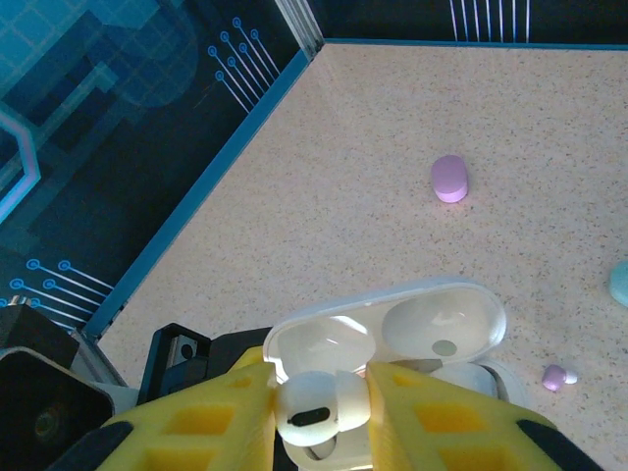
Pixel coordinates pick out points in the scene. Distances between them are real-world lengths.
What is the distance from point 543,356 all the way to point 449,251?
0.142 meters

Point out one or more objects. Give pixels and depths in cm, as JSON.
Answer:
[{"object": "case", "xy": [392, 329], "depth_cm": 9.2}, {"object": "white earbud", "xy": [319, 410], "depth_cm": 8.0}, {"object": "purple earbud", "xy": [556, 377], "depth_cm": 32.7}]

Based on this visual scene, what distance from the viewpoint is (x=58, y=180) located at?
58.5 centimetres

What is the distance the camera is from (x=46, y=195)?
0.581 meters

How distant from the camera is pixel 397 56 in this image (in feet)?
2.154

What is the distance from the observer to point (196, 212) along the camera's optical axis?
0.687 meters

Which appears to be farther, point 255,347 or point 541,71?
point 541,71

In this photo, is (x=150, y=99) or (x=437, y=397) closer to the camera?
(x=437, y=397)

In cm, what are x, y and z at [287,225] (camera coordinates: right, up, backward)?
(-4.2, 2.1, -57.4)

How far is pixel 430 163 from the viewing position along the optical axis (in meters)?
0.514

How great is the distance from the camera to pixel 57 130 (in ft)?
1.849

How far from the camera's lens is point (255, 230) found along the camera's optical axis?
59.9 cm

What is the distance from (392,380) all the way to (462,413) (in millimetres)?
15

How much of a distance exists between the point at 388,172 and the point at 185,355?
442mm

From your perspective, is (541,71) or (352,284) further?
(541,71)

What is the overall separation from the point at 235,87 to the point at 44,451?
0.758 metres

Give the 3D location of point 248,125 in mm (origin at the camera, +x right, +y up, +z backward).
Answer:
(-132, 227, -762)

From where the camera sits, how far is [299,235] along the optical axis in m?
0.553
